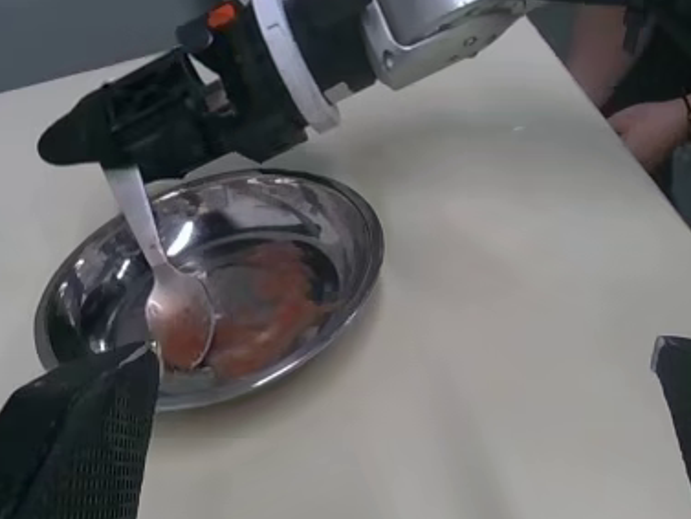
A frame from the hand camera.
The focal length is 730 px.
(1) What distance is there between the spot at x=334, y=395 and the spoon at pixel x=171, y=277 in cm? Return JSON.
Solution: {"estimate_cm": 9.2}
(2) Does the spot at x=228, y=283 sit beyond the 20 cm mark from the camera? Return JSON.
Solution: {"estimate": true}
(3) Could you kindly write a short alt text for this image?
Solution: A robotic gripper dips a spoon into a shiny metal bowl on a pale table.
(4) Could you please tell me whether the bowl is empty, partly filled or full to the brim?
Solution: Partly filled, mostly empty
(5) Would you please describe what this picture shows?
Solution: A robot arm with a black gripper holds a metal spoon in a shiny metal bowl containing a little reddish-orange substance, on a pale table with a person's arm partly visible in the background.
